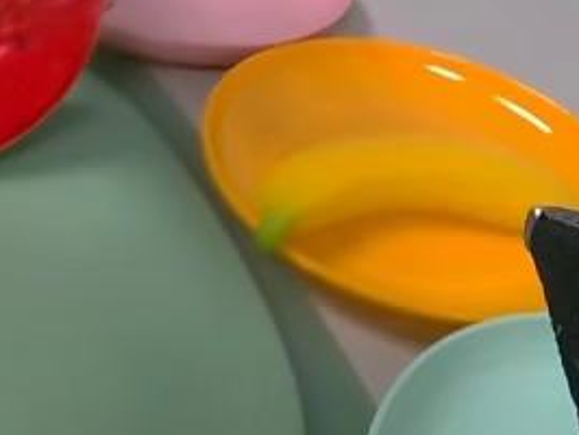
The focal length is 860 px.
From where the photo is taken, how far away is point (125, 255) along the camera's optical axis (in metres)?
0.326

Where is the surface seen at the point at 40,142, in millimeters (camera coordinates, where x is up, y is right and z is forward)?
(33, -110, 369)

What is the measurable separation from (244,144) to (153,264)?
0.282ft

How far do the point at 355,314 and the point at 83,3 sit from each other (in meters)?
0.162

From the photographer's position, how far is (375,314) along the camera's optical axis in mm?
327

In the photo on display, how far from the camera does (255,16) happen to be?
491mm

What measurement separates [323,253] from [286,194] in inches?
1.08

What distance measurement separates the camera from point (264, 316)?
1.036 feet

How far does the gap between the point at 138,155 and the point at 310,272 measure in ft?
0.329

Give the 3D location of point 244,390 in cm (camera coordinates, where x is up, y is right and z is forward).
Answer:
(-5.8, -1.5, 28.9)

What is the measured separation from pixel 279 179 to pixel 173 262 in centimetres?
5.9

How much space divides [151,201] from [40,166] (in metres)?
0.052

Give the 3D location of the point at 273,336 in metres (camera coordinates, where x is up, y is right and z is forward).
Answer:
(-0.042, -0.007, 0.310)

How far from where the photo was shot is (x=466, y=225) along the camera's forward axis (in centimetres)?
38.0

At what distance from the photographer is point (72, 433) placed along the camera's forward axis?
0.263m

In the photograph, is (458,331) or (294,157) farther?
(294,157)

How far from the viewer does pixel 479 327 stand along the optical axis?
0.301 metres

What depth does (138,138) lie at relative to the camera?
0.383m

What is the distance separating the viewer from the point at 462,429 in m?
0.289
